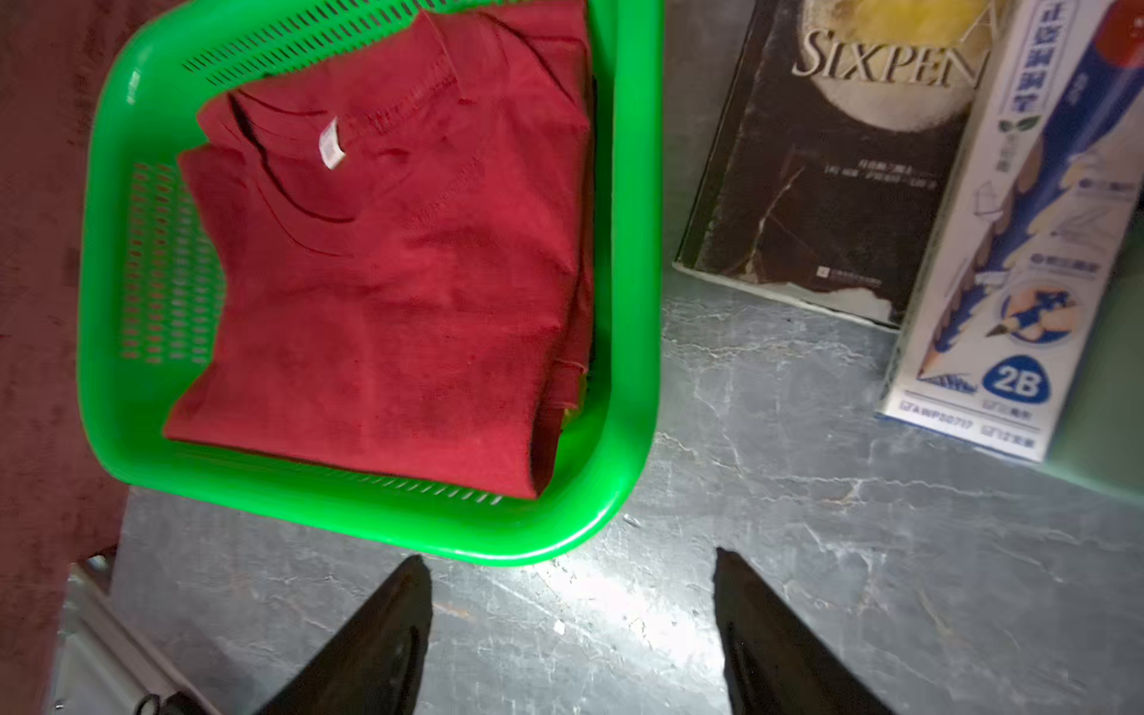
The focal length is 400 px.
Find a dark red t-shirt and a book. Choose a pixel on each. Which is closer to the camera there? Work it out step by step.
Dark red t-shirt: pixel (403, 341), depth ≈ 21.5 cm
Book: pixel (855, 80), depth ≈ 18.7 cm
Comparison: 18.7 < 21.5
Closer: book
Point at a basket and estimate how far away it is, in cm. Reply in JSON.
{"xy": [152, 284], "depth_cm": 29.2}
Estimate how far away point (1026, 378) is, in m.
0.147
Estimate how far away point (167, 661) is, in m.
0.384
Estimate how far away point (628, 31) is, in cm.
14.7
